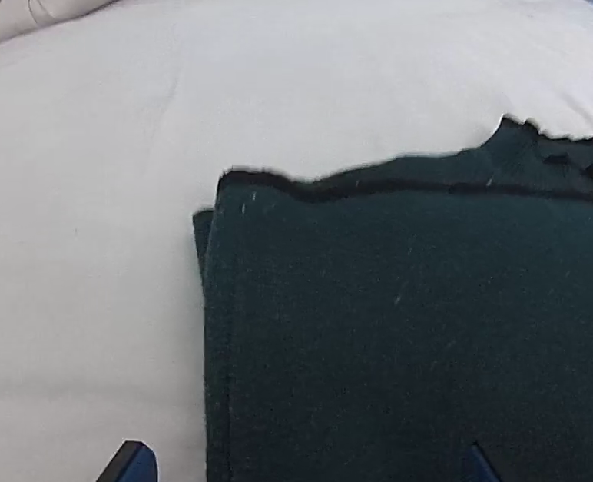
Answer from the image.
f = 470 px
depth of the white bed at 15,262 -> 22.7 cm
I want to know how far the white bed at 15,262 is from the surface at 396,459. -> 21.6 cm
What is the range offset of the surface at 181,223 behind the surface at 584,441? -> 12.0 cm
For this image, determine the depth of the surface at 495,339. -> 16.0 cm
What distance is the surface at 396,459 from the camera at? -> 13.0 cm
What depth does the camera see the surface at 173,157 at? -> 30.2 cm
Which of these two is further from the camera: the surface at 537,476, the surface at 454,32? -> The surface at 454,32
